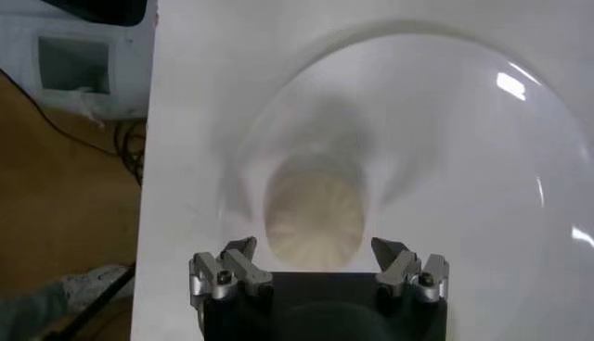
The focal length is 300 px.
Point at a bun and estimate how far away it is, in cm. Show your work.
Position in the image: (314, 212)
Edge pixels: (265, 218), (363, 218)
Apparent size = 363 - 265 = 98 px
Physical size ≈ 8.1 cm
Depth = focal length * physical size / apparent size = 300 * 8.1 / 98 = 24.8 cm
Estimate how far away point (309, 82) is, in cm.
23.9
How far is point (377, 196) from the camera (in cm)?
26.3
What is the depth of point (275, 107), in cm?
23.8
